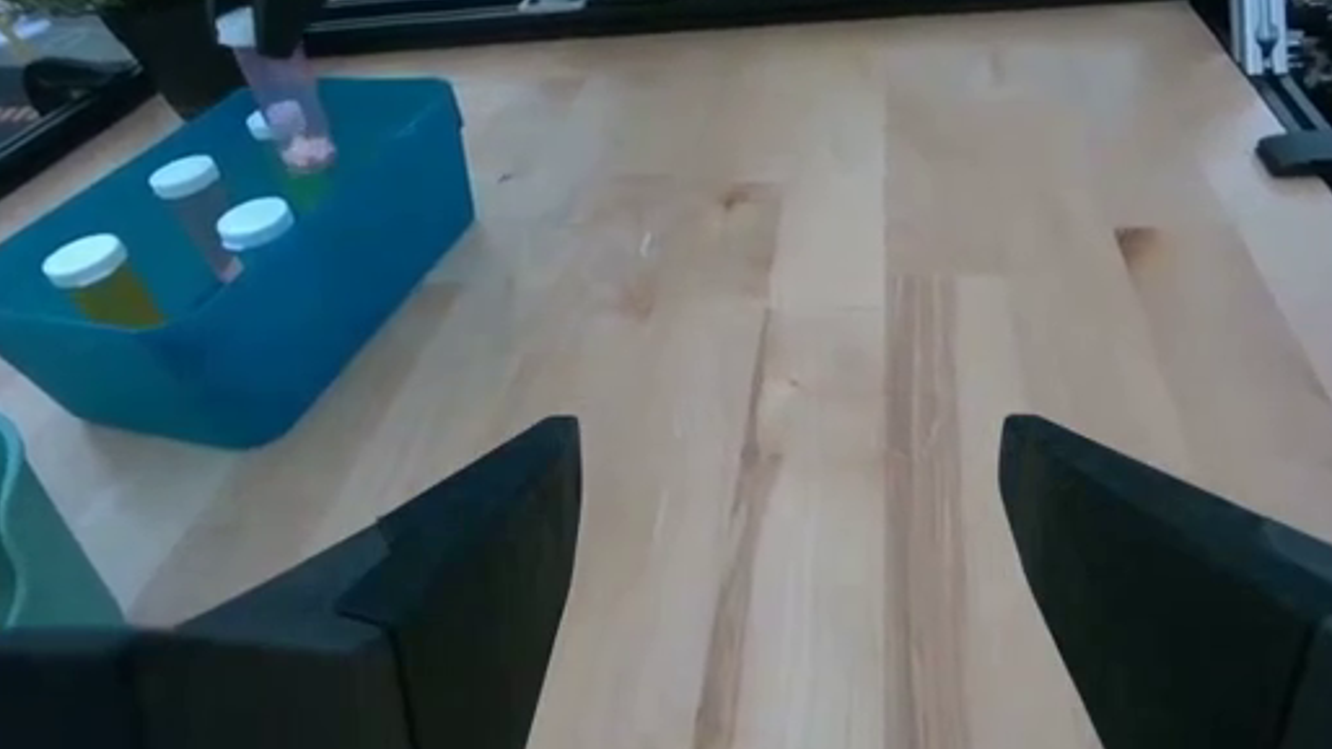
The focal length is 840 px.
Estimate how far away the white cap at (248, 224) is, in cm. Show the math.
Actual size ≈ 2.7 cm
Endpoints: (219, 235), (290, 211)
Apparent size = √((290 - 219)² + (235 - 211)²) = 75 px
Distance = focal length · actual size / apparent size = 840 · 2.7 / 75 = 30.2 cm
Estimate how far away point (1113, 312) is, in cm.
31.0
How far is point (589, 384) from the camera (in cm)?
31.5
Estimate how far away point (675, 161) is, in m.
0.44
